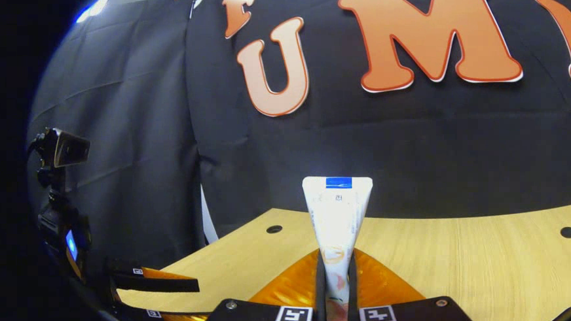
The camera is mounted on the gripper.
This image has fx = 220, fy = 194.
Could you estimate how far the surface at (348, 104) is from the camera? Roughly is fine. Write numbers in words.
Forty-seven centimetres

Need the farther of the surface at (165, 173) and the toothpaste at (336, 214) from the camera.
The surface at (165, 173)

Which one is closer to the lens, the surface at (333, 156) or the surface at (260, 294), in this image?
The surface at (260, 294)

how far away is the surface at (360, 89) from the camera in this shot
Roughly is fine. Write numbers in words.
Forty-three centimetres

